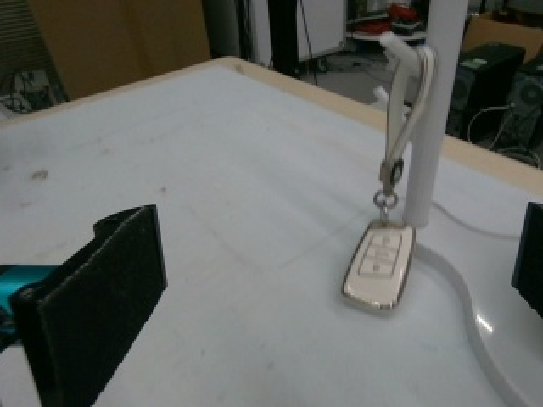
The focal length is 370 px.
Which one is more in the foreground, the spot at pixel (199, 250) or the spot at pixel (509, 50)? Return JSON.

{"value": "spot at pixel (199, 250)"}

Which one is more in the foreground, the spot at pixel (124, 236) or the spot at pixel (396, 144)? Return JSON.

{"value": "spot at pixel (124, 236)"}

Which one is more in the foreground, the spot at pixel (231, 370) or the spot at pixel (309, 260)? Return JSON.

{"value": "spot at pixel (231, 370)"}

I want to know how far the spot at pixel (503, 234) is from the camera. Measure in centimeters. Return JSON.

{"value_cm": 27.2}

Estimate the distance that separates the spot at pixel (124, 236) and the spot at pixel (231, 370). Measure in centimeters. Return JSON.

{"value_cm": 17.8}

